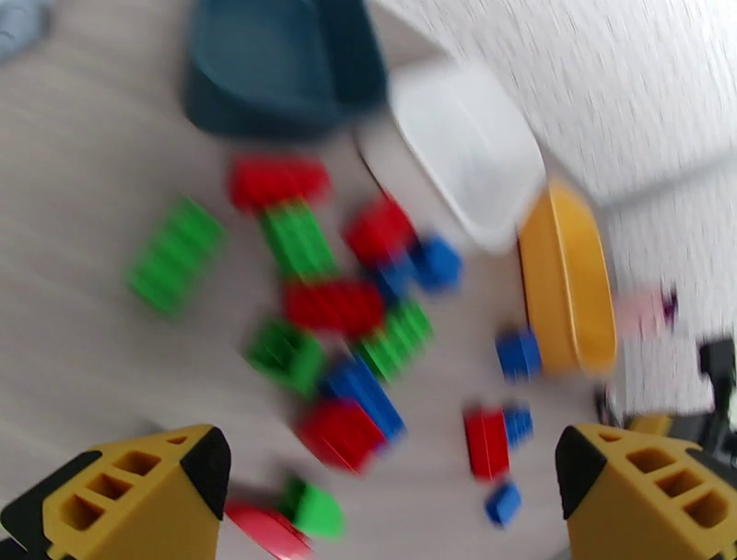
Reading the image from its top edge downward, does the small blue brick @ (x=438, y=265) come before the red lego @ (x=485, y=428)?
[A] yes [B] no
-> A
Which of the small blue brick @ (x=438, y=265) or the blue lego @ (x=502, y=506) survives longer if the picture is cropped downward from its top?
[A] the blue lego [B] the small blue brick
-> A
